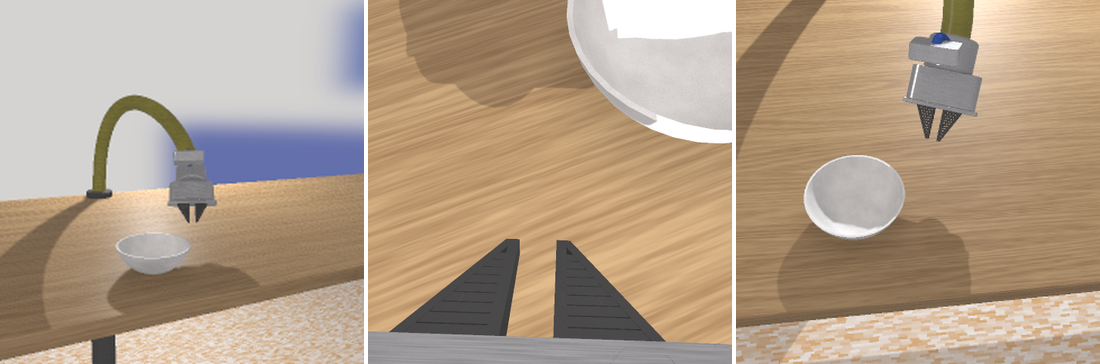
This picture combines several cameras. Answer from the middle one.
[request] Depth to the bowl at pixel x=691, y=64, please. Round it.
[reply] 9in
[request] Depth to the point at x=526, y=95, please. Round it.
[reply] 9in
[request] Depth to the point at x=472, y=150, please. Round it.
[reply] 8in
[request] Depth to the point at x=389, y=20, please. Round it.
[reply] 10in
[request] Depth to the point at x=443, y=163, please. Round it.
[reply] 8in
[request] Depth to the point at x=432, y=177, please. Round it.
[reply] 8in
